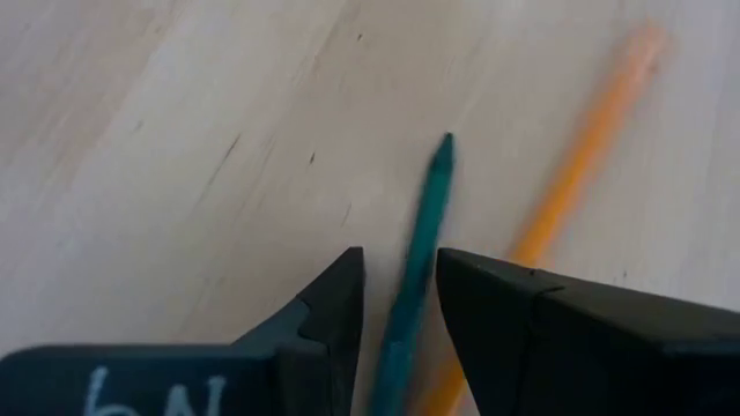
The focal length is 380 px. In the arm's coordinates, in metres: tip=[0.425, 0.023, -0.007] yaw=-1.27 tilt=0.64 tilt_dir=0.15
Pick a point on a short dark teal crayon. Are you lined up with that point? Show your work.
Short dark teal crayon: at (419, 260)
Where the gripper would land if lowered straight down: (403, 270)
Offset right in the image ~ 0.004 m
Offset up in the image ~ 0.003 m
Image right, in the arm's axes = (cos(yaw), sin(yaw)) = (cos(-1.27), sin(-1.27)) = (0.296, -0.955)
Image up, in the arm's axes = (-sin(yaw), cos(yaw)) = (0.955, 0.296)
Move = offset right * image right + offset up * image up = 0.004 * (0.296, -0.955) + 0.003 * (0.955, 0.296) = (0.004, -0.003) m
Target = tip + move = (0.425, 0.023) + (0.004, -0.003) = (0.429, 0.020) m
Length of the move = sqrt(0.004**2 + (-0.003)**2) = 0.005 m
Lined up (within 0.02 m)? 0.005 < 0.02, so yes
